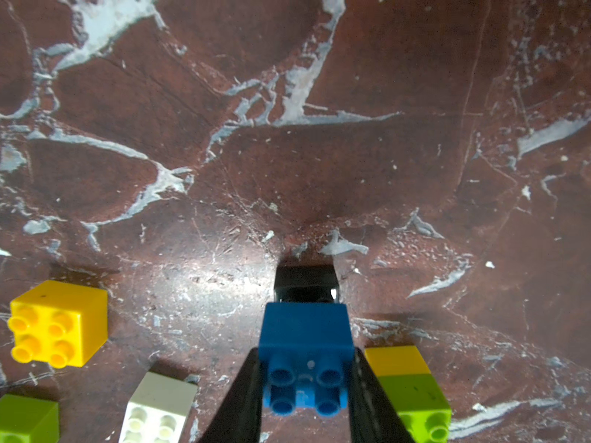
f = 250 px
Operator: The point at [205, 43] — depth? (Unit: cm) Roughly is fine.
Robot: 11cm
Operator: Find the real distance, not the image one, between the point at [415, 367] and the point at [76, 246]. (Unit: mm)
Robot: 194mm
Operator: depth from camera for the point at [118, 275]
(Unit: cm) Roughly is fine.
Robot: 14cm
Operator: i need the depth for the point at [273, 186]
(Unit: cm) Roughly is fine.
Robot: 13cm
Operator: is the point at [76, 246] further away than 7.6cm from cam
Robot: Yes
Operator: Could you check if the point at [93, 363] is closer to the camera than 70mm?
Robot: No
